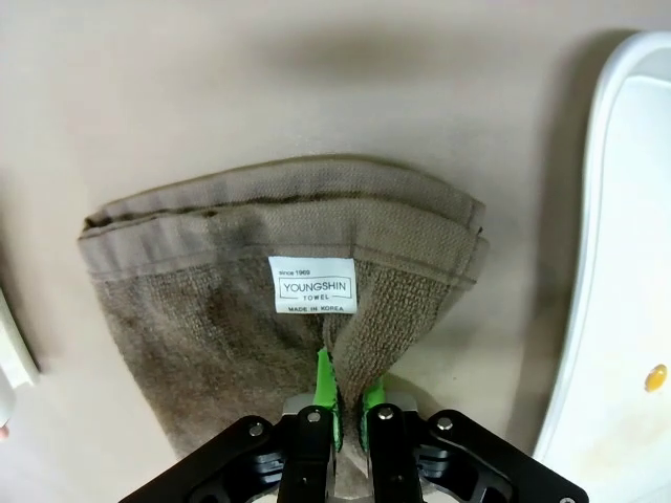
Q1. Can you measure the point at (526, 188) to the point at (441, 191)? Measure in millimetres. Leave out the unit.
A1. 35

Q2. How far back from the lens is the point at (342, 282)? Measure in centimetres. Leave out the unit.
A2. 12.8

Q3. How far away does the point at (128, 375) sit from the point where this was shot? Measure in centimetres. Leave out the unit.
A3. 17.6

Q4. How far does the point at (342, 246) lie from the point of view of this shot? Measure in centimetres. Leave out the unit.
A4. 12.4

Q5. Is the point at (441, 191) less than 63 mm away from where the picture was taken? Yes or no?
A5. no

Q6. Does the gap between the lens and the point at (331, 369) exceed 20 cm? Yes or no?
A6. no

